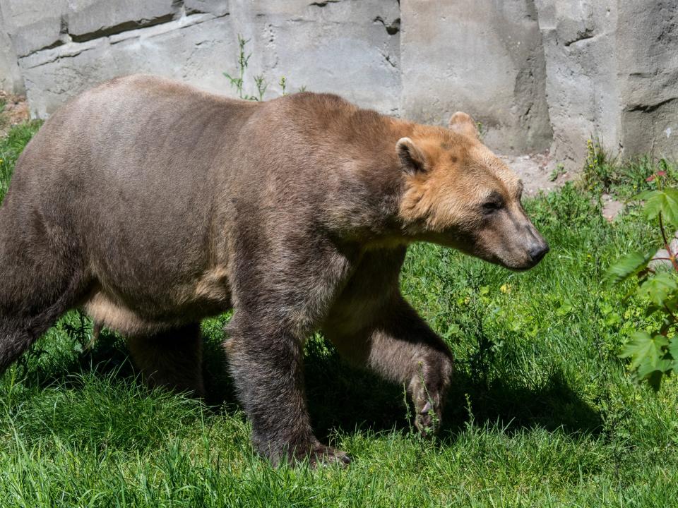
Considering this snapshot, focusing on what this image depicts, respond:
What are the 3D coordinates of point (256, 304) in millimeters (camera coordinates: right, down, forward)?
(-419, 257, 8898)

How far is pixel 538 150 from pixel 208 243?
8462 millimetres

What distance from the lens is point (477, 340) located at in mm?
11094

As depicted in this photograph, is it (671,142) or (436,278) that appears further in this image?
(671,142)

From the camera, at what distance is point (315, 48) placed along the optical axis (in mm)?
19141

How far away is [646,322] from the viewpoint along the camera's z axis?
35.7 ft

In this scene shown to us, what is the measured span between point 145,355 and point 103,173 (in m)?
1.69

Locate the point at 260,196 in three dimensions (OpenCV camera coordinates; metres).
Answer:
(-0.41, -0.30, 9.02)

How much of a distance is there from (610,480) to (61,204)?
11.8ft

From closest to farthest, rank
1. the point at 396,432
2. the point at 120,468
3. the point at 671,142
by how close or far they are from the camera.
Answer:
the point at 120,468 → the point at 396,432 → the point at 671,142

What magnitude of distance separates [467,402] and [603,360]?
4.45 ft

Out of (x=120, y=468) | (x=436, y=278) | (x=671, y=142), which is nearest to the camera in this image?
(x=120, y=468)

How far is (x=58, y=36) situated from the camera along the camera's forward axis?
20.6 metres

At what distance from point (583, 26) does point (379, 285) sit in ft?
21.2

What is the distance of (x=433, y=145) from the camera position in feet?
29.4

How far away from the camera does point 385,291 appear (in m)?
9.84

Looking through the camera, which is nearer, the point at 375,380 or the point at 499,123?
the point at 375,380

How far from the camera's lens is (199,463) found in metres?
9.09

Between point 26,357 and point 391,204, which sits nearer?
point 391,204

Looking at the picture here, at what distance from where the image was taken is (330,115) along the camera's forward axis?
30.6 ft

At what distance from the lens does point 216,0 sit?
63.8 ft

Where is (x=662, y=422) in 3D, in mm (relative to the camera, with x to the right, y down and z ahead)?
(1694, 881, 9141)

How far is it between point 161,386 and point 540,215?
16.3 feet
